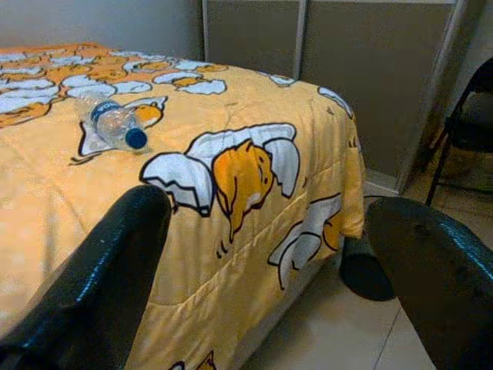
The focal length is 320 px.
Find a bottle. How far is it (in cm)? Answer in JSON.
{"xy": [115, 123], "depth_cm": 46.8}
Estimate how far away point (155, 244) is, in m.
0.090
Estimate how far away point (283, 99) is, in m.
0.713
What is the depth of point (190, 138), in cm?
51.6
